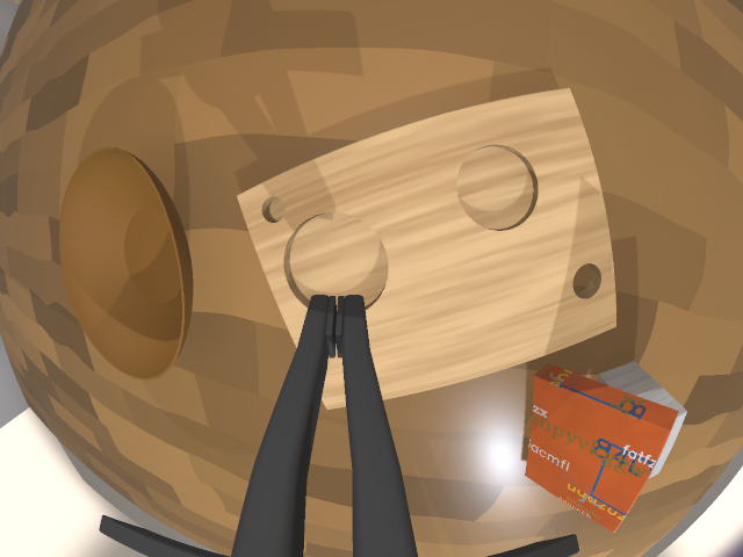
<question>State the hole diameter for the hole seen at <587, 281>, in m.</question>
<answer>around 0.020 m</answer>
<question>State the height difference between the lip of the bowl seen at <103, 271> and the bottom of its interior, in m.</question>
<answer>around 0.044 m</answer>
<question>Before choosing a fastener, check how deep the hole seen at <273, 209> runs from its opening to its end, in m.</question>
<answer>around 0.009 m</answer>
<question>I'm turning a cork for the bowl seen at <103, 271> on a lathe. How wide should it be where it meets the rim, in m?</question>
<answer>around 0.145 m</answer>
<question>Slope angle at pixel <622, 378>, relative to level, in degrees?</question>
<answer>around 90°</answer>
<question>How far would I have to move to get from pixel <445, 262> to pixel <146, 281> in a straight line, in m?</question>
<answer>around 0.207 m</answer>
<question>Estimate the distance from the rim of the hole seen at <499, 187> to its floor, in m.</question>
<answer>around 0.007 m</answer>
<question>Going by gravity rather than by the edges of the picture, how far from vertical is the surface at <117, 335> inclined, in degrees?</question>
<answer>around 38°</answer>
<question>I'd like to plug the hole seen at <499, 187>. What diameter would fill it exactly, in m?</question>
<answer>around 0.042 m</answer>
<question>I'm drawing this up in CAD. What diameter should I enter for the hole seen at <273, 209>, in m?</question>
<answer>around 0.014 m</answer>
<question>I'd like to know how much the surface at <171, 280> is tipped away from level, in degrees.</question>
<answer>around 0°</answer>
